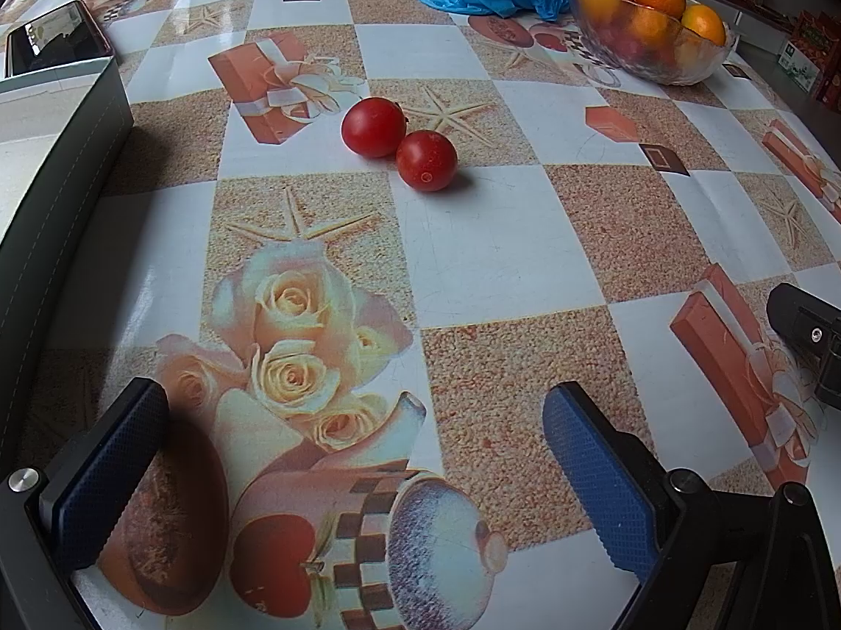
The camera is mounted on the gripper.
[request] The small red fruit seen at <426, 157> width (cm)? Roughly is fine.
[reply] About 2 cm across.
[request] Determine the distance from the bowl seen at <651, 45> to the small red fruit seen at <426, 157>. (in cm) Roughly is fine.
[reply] roughly 18 cm
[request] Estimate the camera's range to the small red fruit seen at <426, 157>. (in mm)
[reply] Roughly 149 mm.
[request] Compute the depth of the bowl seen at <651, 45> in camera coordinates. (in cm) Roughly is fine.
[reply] It's roughly 20 cm from the lens.
